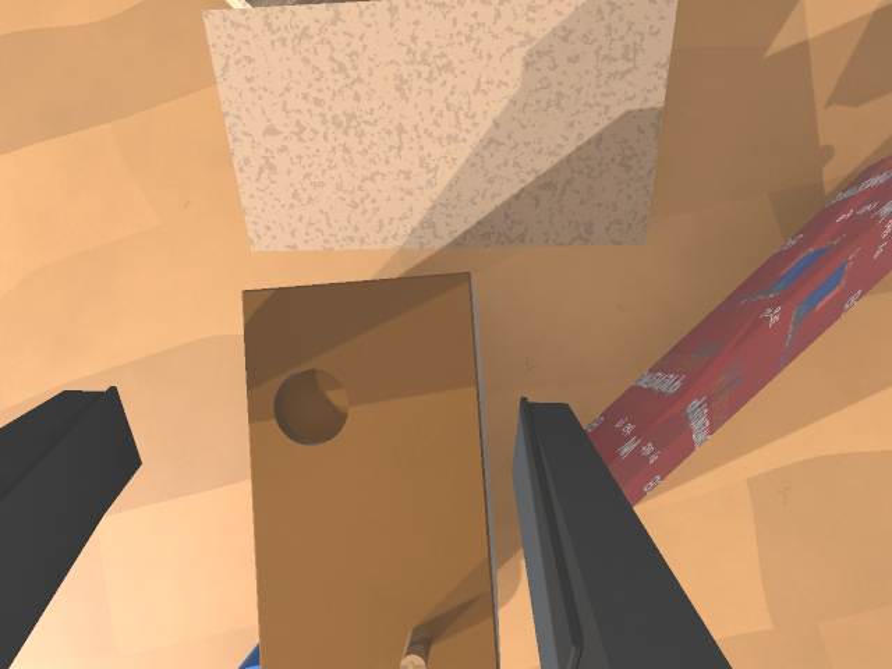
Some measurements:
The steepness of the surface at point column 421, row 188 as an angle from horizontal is 28°.
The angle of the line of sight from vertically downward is 5°.
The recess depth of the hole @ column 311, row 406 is 0.4 centimeters.
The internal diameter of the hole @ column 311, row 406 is 1.5 centimeters.
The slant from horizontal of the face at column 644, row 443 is 57°.
